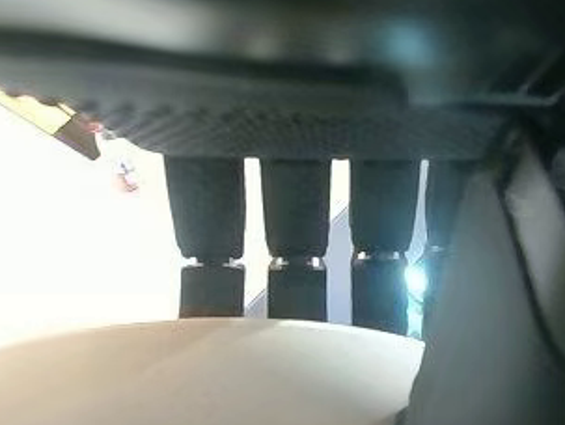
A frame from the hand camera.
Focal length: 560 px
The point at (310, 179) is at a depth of 12.2 cm.
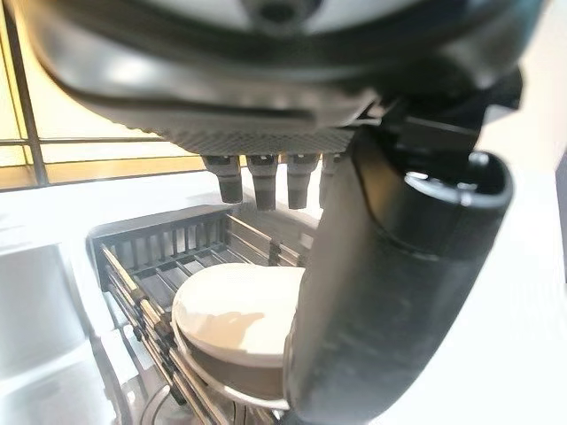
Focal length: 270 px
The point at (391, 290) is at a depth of 5.6 cm.
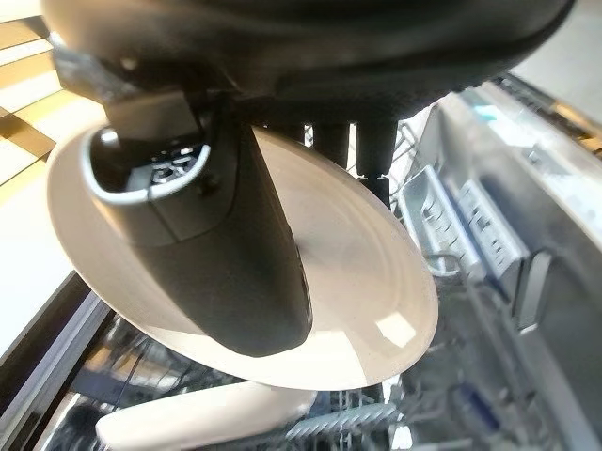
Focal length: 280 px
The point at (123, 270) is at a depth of 15.9 cm.
